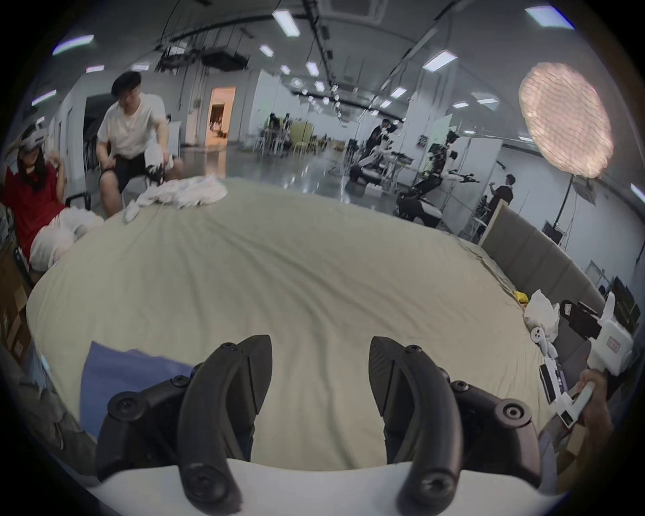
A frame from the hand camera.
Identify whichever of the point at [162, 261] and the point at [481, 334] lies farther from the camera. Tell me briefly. The farther one is the point at [481, 334].
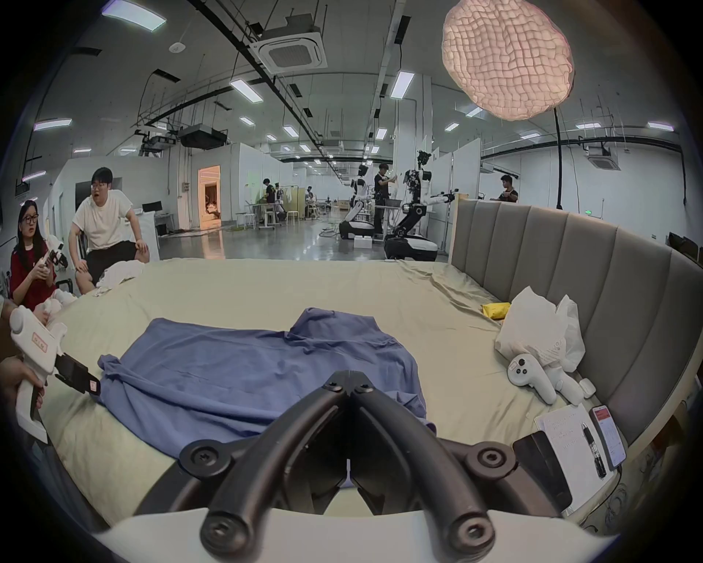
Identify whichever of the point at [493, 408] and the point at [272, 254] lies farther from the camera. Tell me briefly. The farther one is the point at [272, 254].
